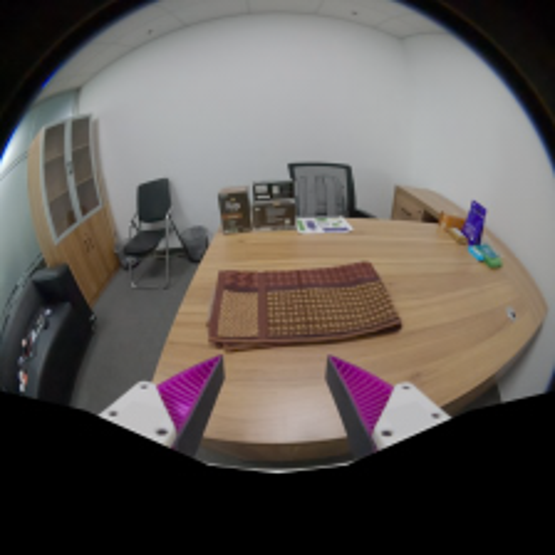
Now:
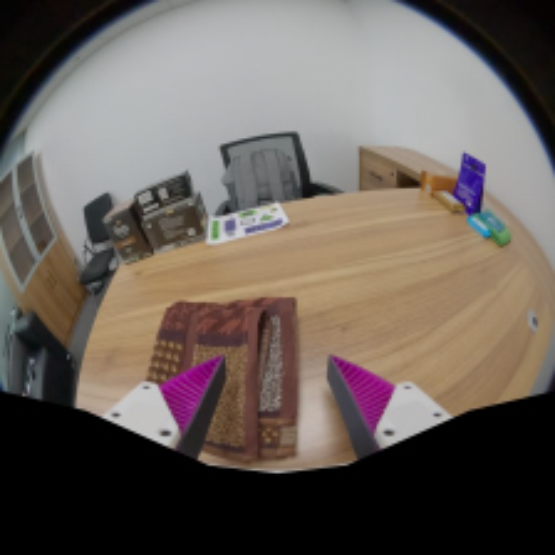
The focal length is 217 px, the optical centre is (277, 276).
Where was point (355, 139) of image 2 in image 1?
[392, 178]
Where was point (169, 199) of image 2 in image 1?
[279, 195]
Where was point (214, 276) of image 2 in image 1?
[309, 250]
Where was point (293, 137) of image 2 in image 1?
[347, 169]
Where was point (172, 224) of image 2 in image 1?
[275, 212]
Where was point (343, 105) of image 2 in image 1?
[386, 146]
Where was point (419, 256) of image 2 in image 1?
[431, 261]
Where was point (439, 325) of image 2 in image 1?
[441, 294]
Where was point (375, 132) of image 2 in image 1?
[410, 173]
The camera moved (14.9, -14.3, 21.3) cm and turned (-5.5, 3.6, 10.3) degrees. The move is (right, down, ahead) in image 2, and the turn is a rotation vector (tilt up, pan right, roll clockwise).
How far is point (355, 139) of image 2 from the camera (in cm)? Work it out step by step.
In image 1: (392, 178)
Lens distortion: too large to triangulate
Depth by eye ≈ 144.6 cm
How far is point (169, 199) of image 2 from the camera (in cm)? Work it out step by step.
In image 1: (279, 195)
Lens distortion: too large to triangulate
Depth by eye ≈ 41.1 cm
